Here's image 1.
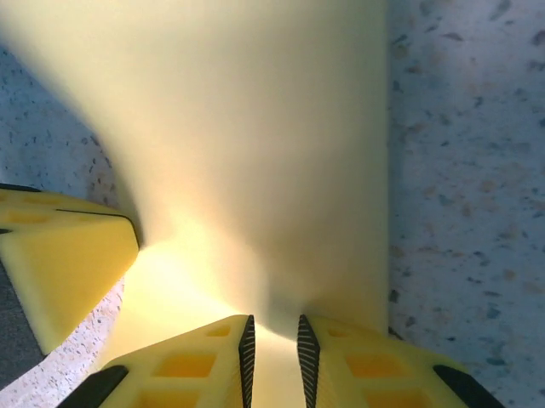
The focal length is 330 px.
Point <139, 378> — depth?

around 6 centimetres

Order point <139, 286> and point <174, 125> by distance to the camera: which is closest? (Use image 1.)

point <174, 125>

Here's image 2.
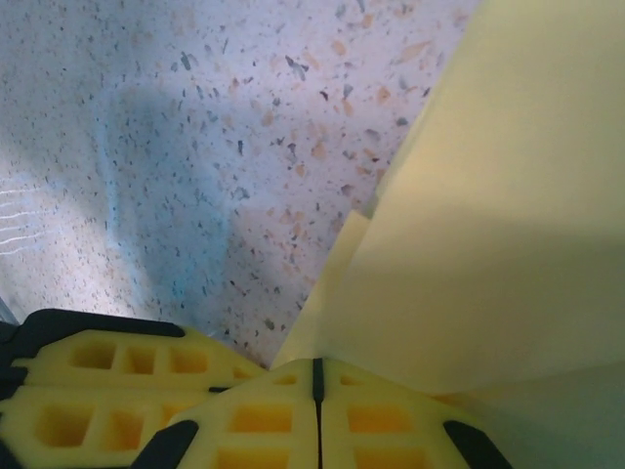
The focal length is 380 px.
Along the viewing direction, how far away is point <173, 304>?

around 14 centimetres

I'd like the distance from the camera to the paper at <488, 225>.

around 6 centimetres

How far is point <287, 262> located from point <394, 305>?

around 3 centimetres

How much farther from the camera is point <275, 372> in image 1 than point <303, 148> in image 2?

2 centimetres

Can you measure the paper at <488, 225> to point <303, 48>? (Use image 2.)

around 5 centimetres

